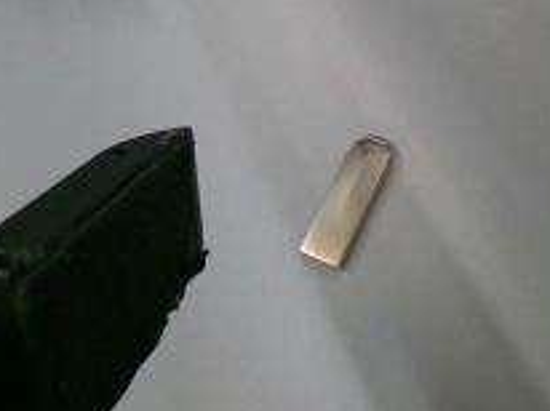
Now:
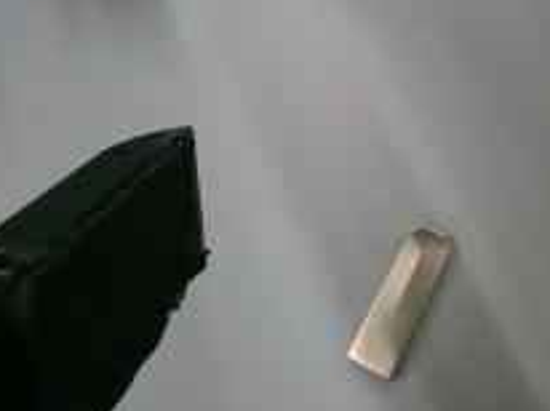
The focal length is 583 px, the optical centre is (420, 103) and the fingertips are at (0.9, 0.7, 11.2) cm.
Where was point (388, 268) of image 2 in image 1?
[334, 174]
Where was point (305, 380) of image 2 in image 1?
[261, 275]
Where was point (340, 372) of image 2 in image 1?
[293, 266]
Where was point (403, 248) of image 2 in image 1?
[348, 156]
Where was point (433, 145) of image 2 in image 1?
[376, 69]
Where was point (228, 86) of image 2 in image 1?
[191, 36]
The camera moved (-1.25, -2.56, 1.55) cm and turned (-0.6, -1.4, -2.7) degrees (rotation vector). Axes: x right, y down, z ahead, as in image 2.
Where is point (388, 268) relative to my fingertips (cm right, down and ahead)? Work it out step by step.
In image 1: (334, 174)
Lens distortion: small
Corrected for the turn = (334, 174) rotated by (0.6, 1.4, 2.7) degrees = (346, 164)
Parallax in y = 164 - 268 = -104 px
Pixels from centre = 164 - 103 = 61 px
Depth = (focal length * move down - pixels from centre * move ahead) / parallax = (583 * (-2.56) - 61 * 1.55) / (-104) = (-1492.48 - 94.55) / (-104) = -1587.03 / (-104) = 15.3 cm
Right of the camera = (x - centre x) * depth / focal length = (388 - 420) * 15.3 / 583 = -0.8 cm
Down from the camera = (y - centre y) * depth / focal length = (268 - 103) * 15.3 / 583 = 4.3 cm
From the fingertips = (right, down, depth) - fingertips = (-0.8, 4.3, 15.3) - (0.9, 0.7, 11.2) = (-1.7, 3.6, 4.1) cm
Would closing now pinch that exact spot? no
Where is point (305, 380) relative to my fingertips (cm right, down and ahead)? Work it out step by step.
In image 1: (261, 275)
Lens distortion: small
Corrected for the turn = (261, 275) rotated by (0.6, 1.4, 2.7) degrees = (269, 260)
Parallax in y = 260 - 380 = -120 px
Pixels from centre = 260 - 103 = 157 px
Depth = (focal length * move down - pixels from centre * move ahead) / parallax = (583 * (-2.56) - 157 * 1.55) / (-120) = (-1492.48 - 243.35) / (-120) = -1735.83 / (-120) = 14.5 cm
Right of the camera = (x - centre x) * depth / focal length = (305 - 420) * 14.5 / 583 = -2.9 cm
Down from the camera = (y - centre y) * depth / focal length = (380 - 103) * 14.5 / 583 = 6.9 cm
From the fingertips = (right, down, depth) - fingertips = (-2.9, 6.9, 14.5) - (0.9, 0.7, 11.2) = (-3.8, 6.2, 3.3) cm
Would closing now pinch that exact spot? no
